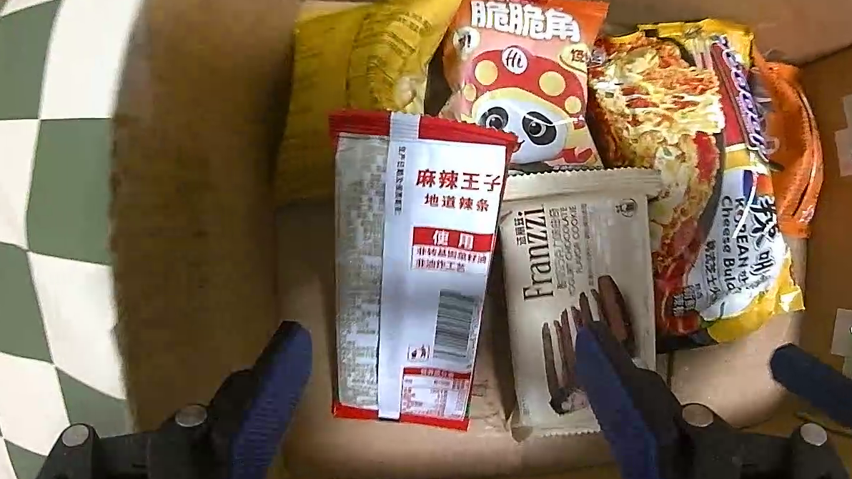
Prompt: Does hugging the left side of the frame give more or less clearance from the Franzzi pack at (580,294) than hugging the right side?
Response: more

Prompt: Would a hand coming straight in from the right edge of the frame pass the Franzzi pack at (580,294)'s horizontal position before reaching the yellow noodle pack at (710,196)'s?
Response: no

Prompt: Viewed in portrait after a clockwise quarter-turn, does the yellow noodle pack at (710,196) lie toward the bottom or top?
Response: bottom

